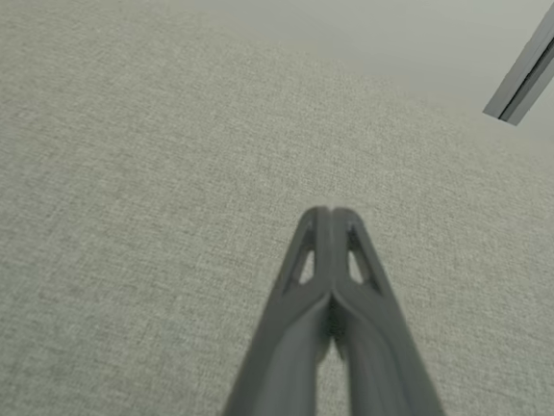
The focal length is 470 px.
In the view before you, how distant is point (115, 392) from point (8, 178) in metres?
0.10

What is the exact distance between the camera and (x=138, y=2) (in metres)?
0.38

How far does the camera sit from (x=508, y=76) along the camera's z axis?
0.67 meters

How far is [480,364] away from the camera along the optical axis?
196 millimetres

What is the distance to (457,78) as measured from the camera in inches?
27.01

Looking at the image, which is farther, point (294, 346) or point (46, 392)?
point (46, 392)

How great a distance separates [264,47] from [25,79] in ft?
0.58

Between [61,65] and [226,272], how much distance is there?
16.4 cm

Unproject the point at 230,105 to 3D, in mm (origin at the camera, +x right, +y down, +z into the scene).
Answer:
(-28, -62, 290)

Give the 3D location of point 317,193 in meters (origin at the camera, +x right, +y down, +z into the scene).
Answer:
(0.022, -0.008, 0.248)

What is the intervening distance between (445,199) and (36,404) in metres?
0.22

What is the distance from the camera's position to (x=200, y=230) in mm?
211

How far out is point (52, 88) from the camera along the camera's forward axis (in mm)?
259

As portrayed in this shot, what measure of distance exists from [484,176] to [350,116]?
0.333 feet

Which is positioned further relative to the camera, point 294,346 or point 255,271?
point 255,271

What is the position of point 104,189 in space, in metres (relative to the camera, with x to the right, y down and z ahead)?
(-0.074, -0.008, 0.216)

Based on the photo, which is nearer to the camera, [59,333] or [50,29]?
[59,333]

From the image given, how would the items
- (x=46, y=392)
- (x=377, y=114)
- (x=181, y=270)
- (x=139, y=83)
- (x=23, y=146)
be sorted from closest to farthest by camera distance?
(x=46, y=392) < (x=181, y=270) < (x=23, y=146) < (x=139, y=83) < (x=377, y=114)

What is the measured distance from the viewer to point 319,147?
27.9 centimetres

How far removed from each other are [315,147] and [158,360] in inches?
6.04

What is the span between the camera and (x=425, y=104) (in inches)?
15.39

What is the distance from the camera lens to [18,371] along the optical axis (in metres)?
0.16

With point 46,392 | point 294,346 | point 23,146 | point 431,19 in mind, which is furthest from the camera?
point 431,19
